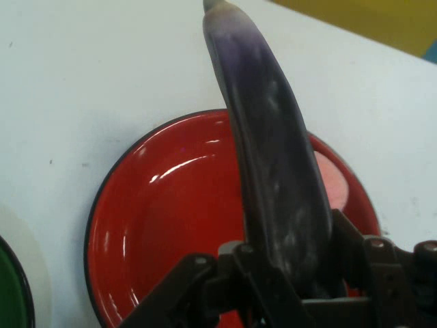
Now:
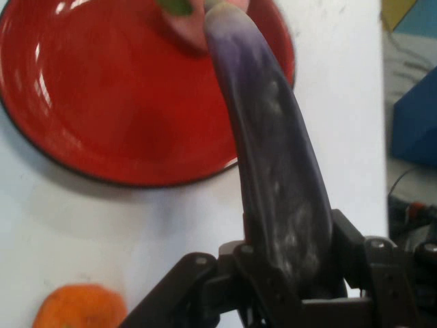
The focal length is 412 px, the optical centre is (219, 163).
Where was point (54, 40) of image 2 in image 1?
[147, 203]
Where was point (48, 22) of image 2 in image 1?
[145, 185]
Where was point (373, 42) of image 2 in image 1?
out of view
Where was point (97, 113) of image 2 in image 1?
hidden
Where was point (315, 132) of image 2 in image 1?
out of view
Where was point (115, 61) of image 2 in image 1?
[199, 234]
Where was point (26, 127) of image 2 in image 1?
[103, 308]
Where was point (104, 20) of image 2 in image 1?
[197, 188]
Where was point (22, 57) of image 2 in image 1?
[115, 220]
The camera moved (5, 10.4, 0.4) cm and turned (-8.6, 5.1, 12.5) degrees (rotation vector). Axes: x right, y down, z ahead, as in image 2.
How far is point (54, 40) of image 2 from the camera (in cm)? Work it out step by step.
Match in image 1: (147, 203)
Lens distortion: small
Corrected for the turn = (147, 203) rotated by (8.6, -5.1, -12.5) degrees = (113, 160)
Disparity in y = 160 − 40 = 120 px
Pixels from centre = 160 − 163 = -3 px
Depth = (focal length × move down − pixels from centre × move ahead) ÷ disparity = (412 × 10.4 − (-3) × 0.4) ÷ 120 = (4284.8 − (-1.2)) ÷ 120 = 4286 ÷ 120 = 35.7 cm
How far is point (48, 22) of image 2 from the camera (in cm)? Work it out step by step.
Match in image 1: (145, 185)
Lens distortion: small
Corrected for the turn = (145, 185) rotated by (8.6, -5.1, -12.5) degrees = (107, 143)
Disparity in y = 143 − 22 = 121 px
Pixels from centre = 143 − 163 = -20 px
Depth = (focal length × move down − pixels from centre × move ahead) ÷ disparity = (412 × 10.4 − (-20) × 0.4) ÷ 121 = (4284.8 − (-8)) ÷ 121 = 4292.8 ÷ 121 = 35.5 cm
